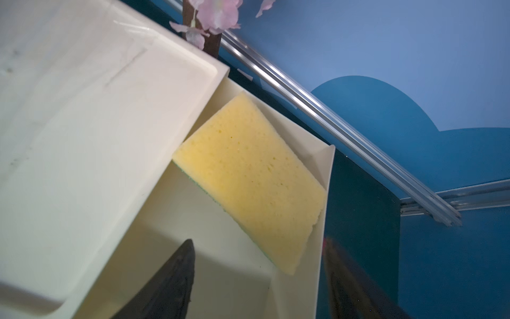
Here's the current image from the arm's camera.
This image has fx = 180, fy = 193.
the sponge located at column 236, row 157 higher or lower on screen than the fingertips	higher
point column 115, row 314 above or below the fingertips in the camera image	below
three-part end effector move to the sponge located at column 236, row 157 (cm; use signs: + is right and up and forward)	(-1.6, 1.8, 6.7)
